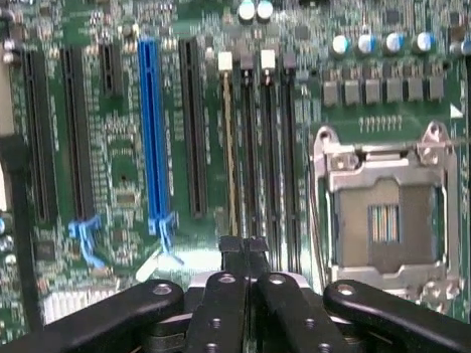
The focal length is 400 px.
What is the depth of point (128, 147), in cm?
21.1
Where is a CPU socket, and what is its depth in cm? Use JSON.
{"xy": [389, 220], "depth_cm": 20.4}
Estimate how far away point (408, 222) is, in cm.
20.4
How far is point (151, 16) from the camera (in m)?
0.21
